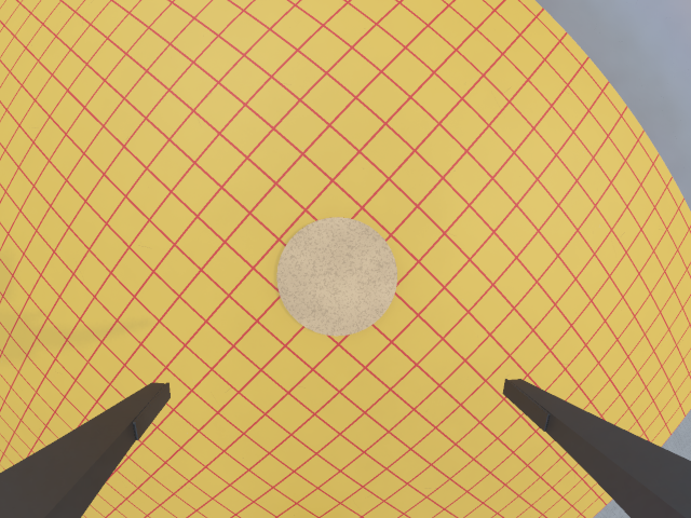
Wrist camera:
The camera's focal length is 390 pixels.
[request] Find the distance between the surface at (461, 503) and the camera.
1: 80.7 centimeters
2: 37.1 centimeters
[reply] 2: 37.1 centimeters
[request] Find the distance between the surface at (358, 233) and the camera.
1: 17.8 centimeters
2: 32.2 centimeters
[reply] 2: 32.2 centimeters
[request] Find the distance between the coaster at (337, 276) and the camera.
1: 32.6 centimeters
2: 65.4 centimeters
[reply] 1: 32.6 centimeters
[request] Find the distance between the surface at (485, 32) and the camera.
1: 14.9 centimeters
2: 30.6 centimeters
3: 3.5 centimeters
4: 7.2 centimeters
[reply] 2: 30.6 centimeters
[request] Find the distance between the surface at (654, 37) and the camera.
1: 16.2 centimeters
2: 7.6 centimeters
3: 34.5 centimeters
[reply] 3: 34.5 centimeters
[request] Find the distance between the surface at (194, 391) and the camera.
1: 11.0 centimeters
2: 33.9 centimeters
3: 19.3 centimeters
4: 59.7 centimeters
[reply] 2: 33.9 centimeters
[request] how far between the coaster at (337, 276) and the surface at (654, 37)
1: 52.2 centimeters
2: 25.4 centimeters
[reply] 1: 52.2 centimeters
